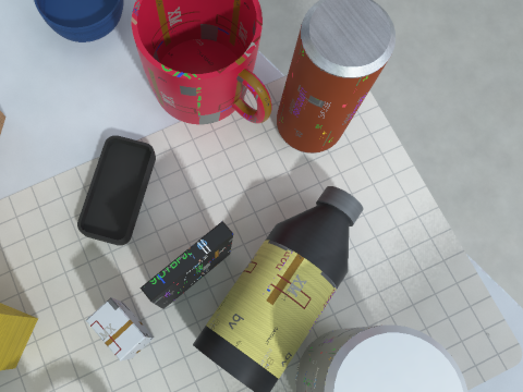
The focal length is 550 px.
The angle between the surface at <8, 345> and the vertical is 0 degrees.
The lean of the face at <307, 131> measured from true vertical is 0 degrees.
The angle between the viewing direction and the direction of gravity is 16 degrees.
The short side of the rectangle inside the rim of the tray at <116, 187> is 1.4 inches.
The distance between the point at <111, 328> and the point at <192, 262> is 2.7 inches.
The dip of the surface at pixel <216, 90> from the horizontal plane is 88 degrees.
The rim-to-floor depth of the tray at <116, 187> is 0.4 inches.
